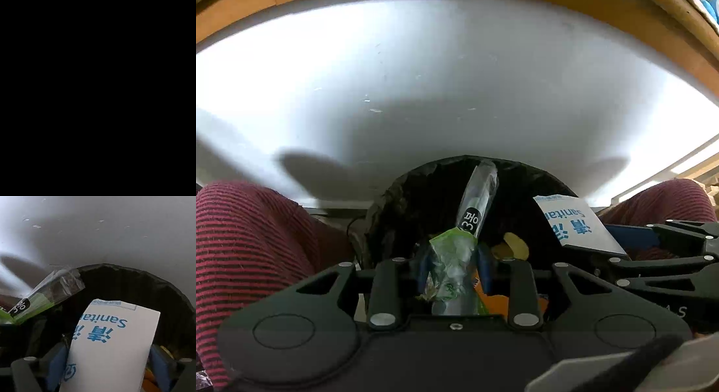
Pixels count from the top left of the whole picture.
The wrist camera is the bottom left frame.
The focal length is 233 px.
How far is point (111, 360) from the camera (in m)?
0.133
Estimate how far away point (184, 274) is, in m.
0.352
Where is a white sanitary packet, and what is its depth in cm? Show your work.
Location: (109, 353)
Opposite edges: (68, 353), (143, 373)
Size in the image = sqrt((143 - 68)^2 + (373 - 353)^2) = 78 px
True size ≈ 4.7 cm
Depth = focal length * true size / size in the image = 233 * 4.7 / 78 = 14.0 cm
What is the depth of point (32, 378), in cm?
7.7
